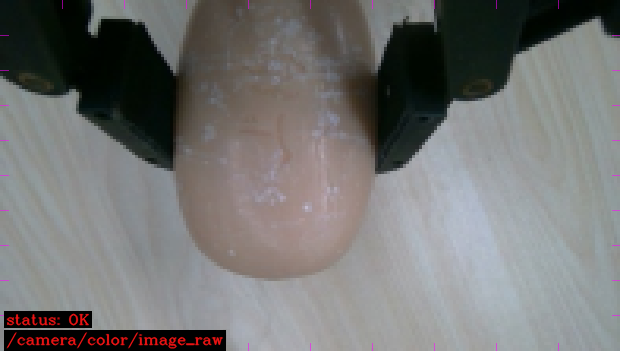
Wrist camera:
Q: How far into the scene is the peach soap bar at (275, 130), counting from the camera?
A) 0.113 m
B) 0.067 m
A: B
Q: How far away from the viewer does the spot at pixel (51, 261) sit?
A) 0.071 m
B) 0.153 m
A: B
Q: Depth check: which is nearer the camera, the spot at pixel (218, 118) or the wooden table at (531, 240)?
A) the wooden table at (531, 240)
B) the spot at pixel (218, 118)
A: B
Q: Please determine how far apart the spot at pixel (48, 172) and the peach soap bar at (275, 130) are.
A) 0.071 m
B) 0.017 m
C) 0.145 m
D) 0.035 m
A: C
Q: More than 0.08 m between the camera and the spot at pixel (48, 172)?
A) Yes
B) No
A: A
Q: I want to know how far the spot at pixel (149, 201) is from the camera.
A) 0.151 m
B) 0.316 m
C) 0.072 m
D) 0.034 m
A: A
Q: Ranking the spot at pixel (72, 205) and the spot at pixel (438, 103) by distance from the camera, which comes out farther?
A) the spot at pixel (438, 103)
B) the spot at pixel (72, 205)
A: B
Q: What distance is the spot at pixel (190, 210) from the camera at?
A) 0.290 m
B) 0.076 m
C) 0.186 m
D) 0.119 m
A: B
